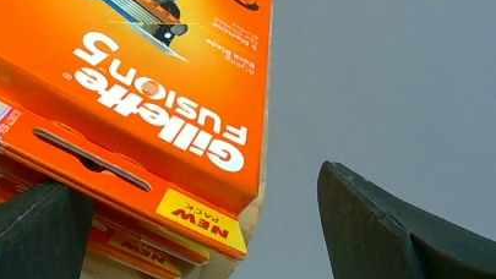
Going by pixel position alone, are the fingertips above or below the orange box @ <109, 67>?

The fingertips appear below the orange box @ <109, 67> in the photo.

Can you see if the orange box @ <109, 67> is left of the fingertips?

yes

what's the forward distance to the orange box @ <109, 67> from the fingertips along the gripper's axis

2.2 centimeters or so.

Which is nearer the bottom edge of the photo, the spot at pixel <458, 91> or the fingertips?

The fingertips are closer to the bottom edge than the spot at pixel <458, 91>.

